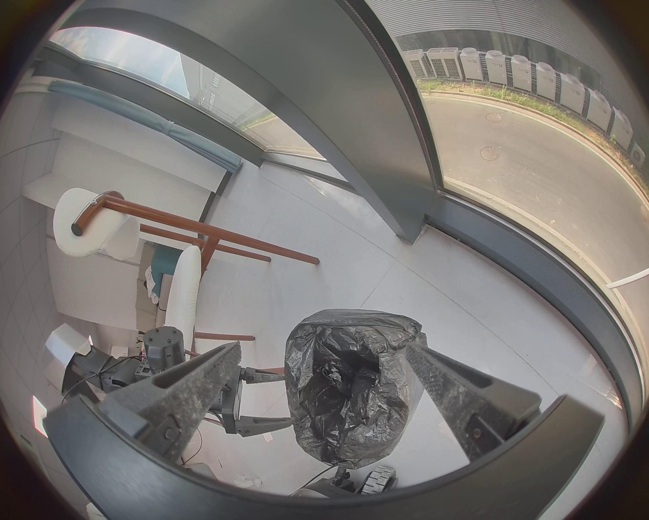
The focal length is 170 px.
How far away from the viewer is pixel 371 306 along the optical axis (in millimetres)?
469

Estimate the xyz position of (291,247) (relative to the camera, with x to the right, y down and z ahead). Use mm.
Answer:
(-136, -54, 761)

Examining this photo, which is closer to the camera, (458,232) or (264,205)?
(458,232)

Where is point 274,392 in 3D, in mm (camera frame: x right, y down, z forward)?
(-205, 564, 629)

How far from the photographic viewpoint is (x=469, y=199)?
0.310 m

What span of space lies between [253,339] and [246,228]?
0.723m

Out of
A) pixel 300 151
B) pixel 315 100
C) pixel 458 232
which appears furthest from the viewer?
pixel 300 151

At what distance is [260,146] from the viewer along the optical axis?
3.766 feet

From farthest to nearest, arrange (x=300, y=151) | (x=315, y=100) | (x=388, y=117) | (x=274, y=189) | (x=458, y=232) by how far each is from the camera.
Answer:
1. (x=274, y=189)
2. (x=300, y=151)
3. (x=458, y=232)
4. (x=388, y=117)
5. (x=315, y=100)

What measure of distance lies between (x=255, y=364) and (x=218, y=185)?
215.5 cm

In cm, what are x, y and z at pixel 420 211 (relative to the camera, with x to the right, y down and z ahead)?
(22.5, -11.2, 36.3)

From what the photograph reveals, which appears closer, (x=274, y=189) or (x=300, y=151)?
(x=300, y=151)

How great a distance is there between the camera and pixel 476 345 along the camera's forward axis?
0.282 meters

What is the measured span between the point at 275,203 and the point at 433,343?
37.53 inches

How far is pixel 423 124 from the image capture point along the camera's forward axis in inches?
8.63

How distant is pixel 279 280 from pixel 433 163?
69.4 centimetres

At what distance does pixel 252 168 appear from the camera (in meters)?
1.441

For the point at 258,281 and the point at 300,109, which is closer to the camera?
the point at 300,109

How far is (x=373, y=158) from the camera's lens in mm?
216

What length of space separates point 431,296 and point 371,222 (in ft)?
0.899

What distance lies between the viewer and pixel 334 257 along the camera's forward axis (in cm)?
59.4

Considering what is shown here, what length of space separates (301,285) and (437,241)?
0.484 meters

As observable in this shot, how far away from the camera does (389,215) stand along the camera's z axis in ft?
1.088
